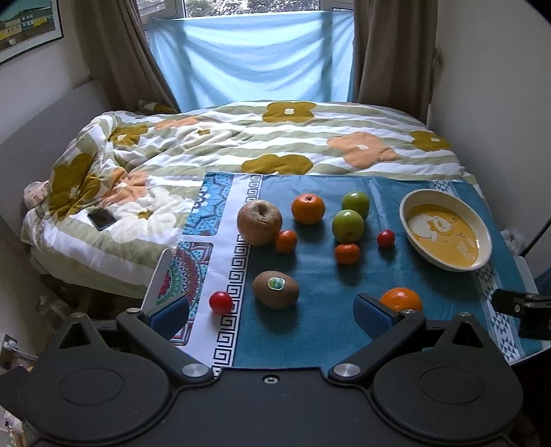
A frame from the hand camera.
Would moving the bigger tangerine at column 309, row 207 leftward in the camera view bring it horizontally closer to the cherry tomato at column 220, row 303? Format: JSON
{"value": "yes"}
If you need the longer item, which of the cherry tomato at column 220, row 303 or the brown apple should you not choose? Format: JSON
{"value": "the cherry tomato"}
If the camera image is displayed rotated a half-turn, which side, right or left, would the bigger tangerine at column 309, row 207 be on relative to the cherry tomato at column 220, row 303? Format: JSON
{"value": "left"}
